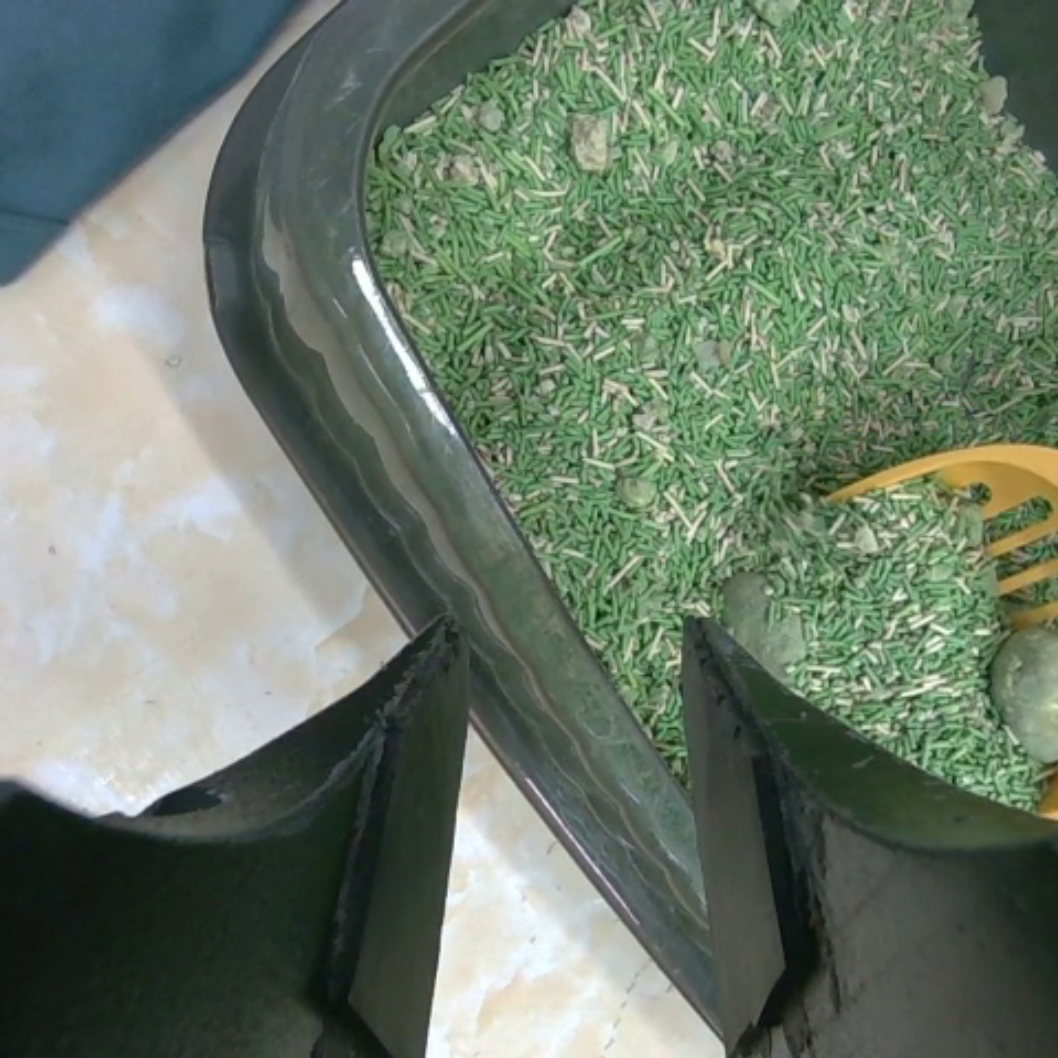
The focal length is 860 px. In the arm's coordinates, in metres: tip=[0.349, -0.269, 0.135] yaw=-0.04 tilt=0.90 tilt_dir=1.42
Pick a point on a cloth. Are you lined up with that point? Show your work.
Cloth: pixel (3, 111)
Where the gripper would land if lowered straight down: (563, 630)
Error right in the image ≈ -0.135 m
Error up in the image ≈ 0.126 m
Image right, in the arm's axes = (cos(yaw), sin(yaw)) = (cos(-0.04), sin(-0.04)) = (0.999, -0.040)
Image up, in the arm's axes = (-sin(yaw), cos(yaw)) = (0.040, 0.999)
Move = error right * image right + error up * image up = -0.135 * (0.999, -0.040) + 0.126 * (0.040, 0.999) = (-0.130, 0.131) m
Goal = tip + move = (0.349, -0.269) + (-0.130, 0.131) = (0.219, -0.138) m
Distance to move = sqrt((-0.130)^2 + 0.131^2) = 0.185 m
Lined up (within 0.02 m)? 0.185 >= 0.02, so no
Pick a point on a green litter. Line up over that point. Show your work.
Green litter: pixel (748, 263)
Where the gripper would land if lowered straight down: (563, 630)
Error right in the image ≈ 0.061 m
Error up in the image ≈ 0.098 m
Image right, in the arm's axes = (cos(yaw), sin(yaw)) = (cos(-0.04), sin(-0.04)) = (0.999, -0.040)
Image up, in the arm's axes = (-sin(yaw), cos(yaw)) = (0.040, 0.999)
Move = error right * image right + error up * image up = 0.061 * (0.999, -0.040) + 0.098 * (0.040, 0.999) = (0.065, 0.095) m
Goal = tip + move = (0.349, -0.269) + (0.065, 0.095) = (0.414, -0.174) m
Distance to move = sqrt(0.065^2 + 0.095^2) = 0.115 m
Already lined up (within 0.02 m)? 0.115 >= 0.02, so no
